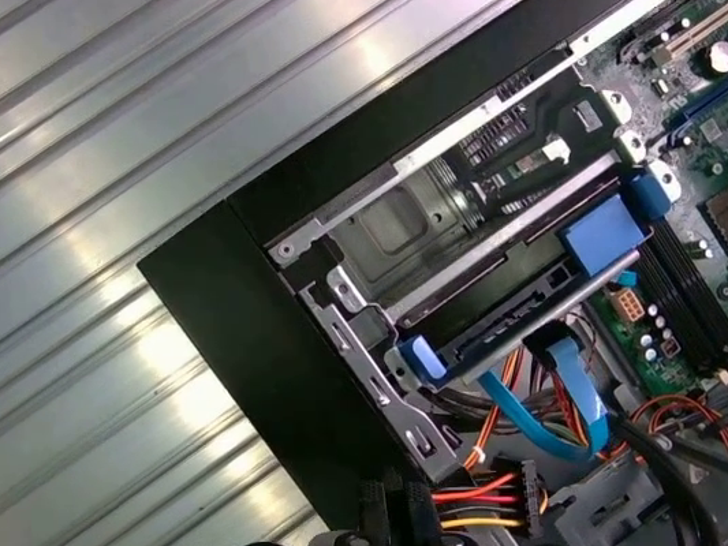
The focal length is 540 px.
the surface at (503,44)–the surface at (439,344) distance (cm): 10.6
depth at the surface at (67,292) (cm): 33.4
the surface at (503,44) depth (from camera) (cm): 18.4
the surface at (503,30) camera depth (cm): 18.4
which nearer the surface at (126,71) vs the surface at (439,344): surface at (439,344)
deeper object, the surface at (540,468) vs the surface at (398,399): surface at (540,468)
